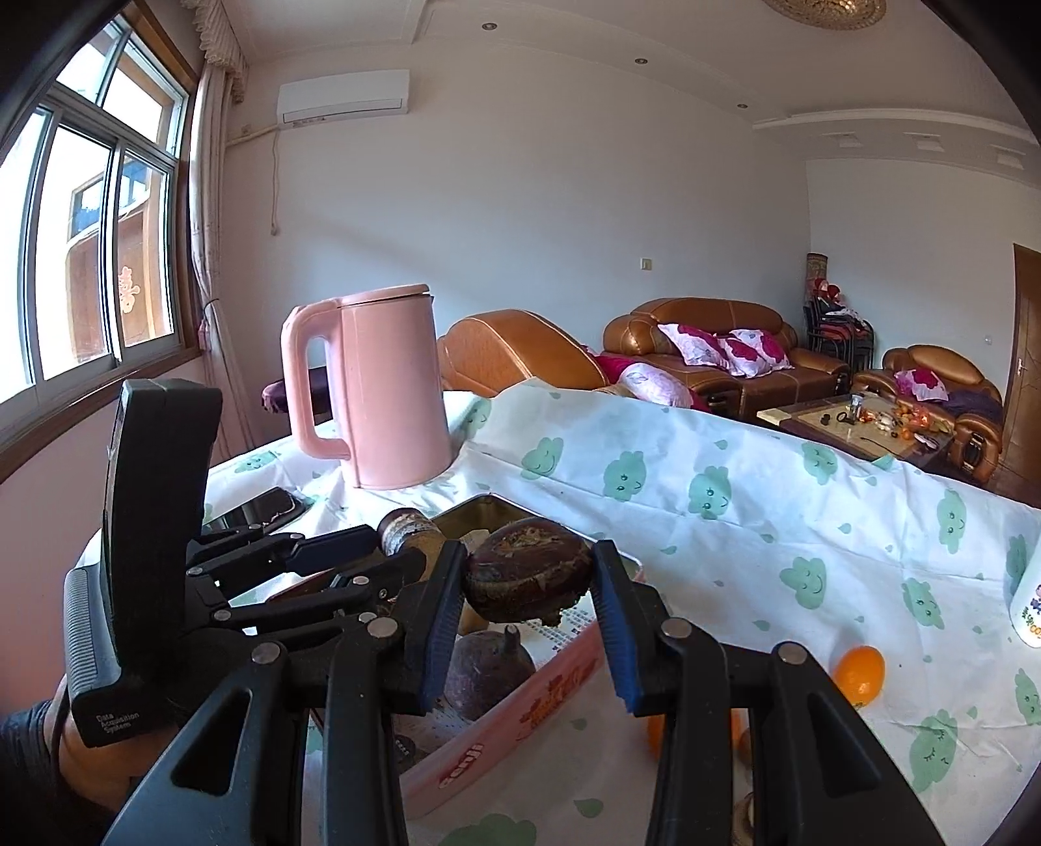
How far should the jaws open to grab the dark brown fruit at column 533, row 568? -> Around 3.5 centimeters, I'd say.
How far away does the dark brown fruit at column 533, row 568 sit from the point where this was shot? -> 10.4 centimeters or so.
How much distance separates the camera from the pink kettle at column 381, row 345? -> 37.2 centimeters from the camera.
